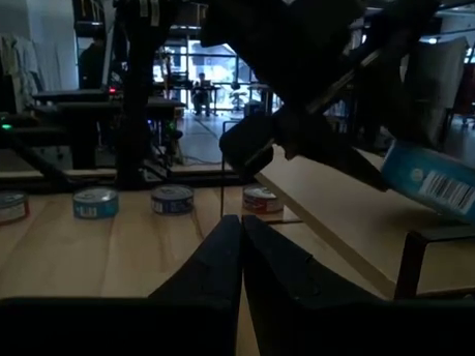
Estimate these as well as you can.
How far are the fingers' ends from the blue-labelled tin at <471, 196> in mm? Just the number.
Answer: 202
